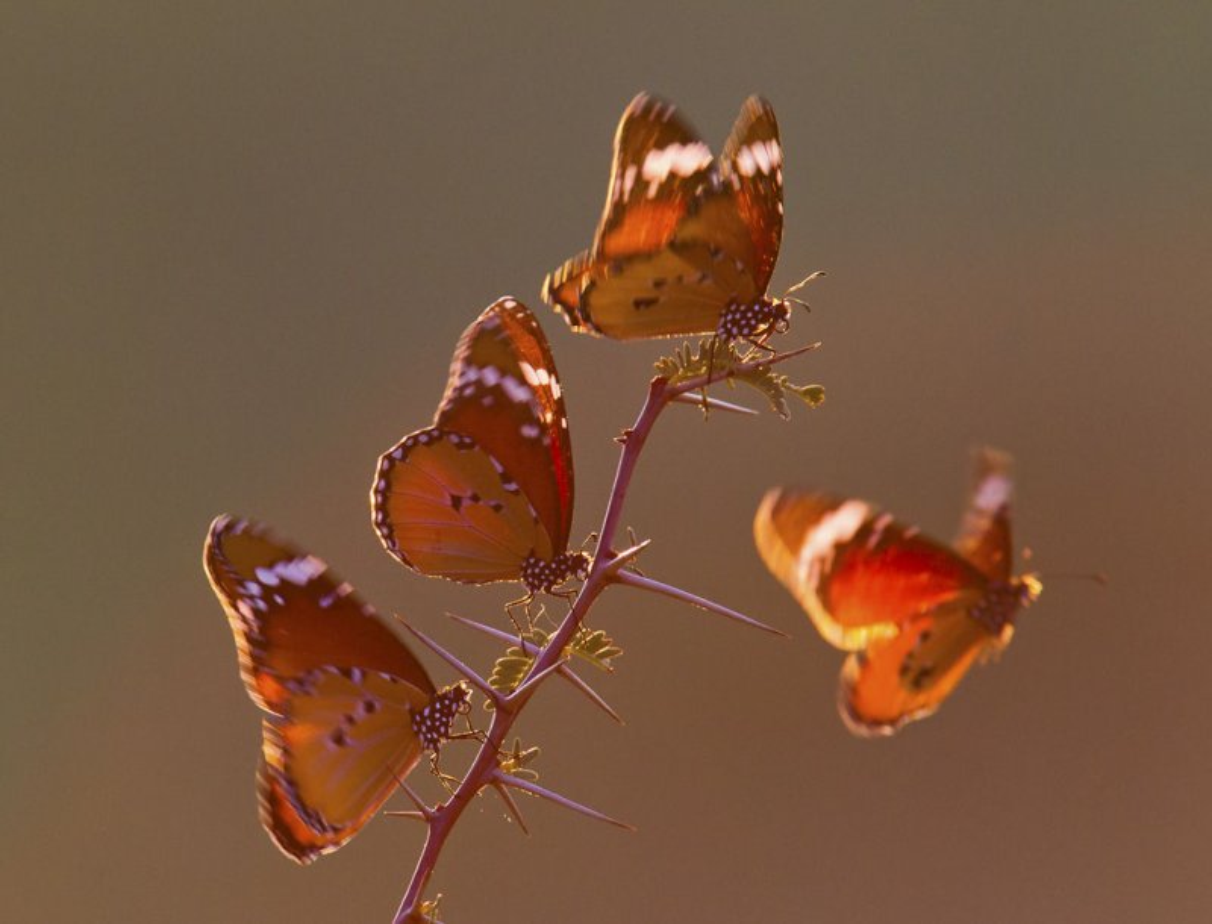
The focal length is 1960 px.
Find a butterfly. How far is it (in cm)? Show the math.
Pixel: (321, 688)
Endpoints: (252, 521), (370, 815)
Apparent size = √((370 − 252)² + (815 − 521)²) = 317 px
Actual size ≈ 4.6 cm
Distance from the camera = focal length × actual size / apparent size = 1960 × 4.6 / 317 = 28.4 cm
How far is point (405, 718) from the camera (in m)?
0.292
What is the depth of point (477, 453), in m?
0.312
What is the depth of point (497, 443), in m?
0.306
